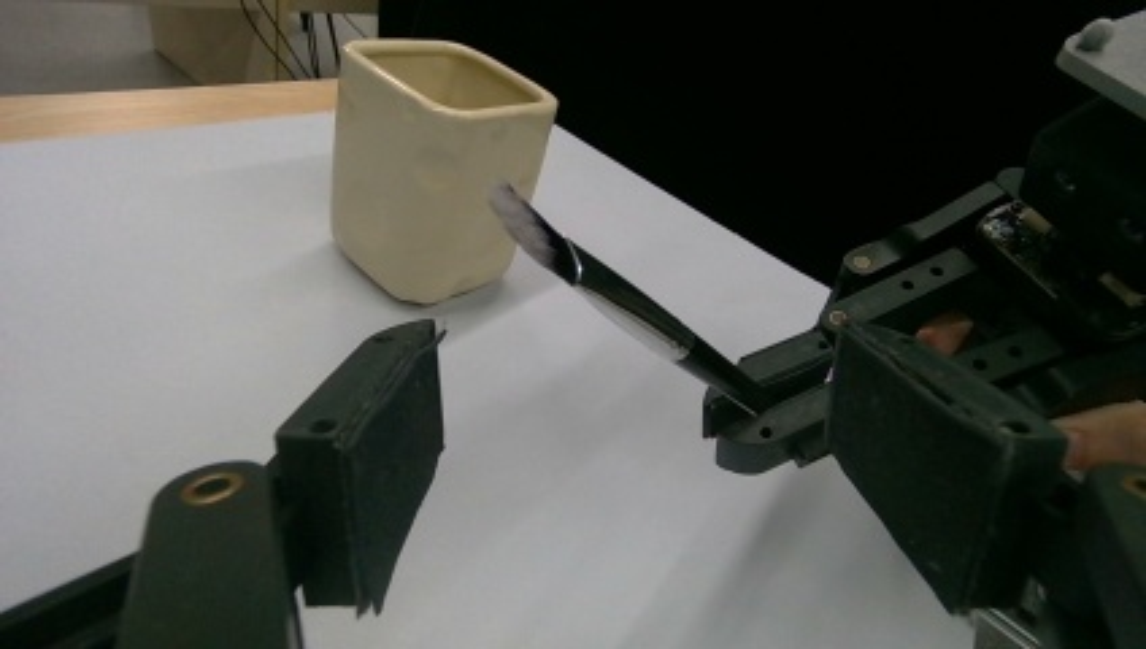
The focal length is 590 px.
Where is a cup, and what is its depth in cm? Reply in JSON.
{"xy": [436, 163], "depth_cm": 24.5}
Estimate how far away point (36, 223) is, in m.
0.27
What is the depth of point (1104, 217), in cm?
14.9
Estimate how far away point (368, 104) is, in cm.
24.8
